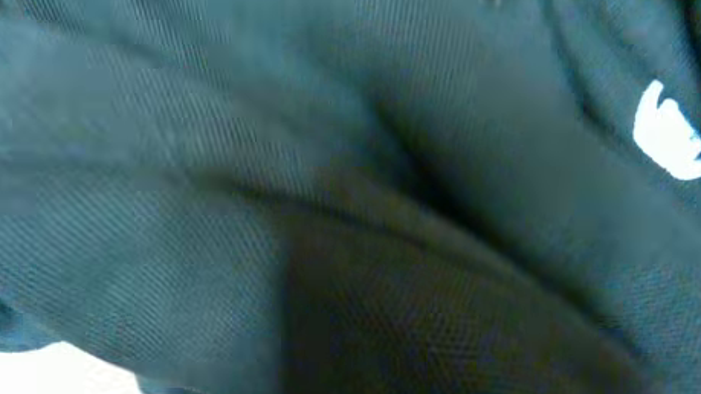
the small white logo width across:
0.4 inches
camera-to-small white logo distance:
3.9 inches
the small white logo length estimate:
0.8 inches
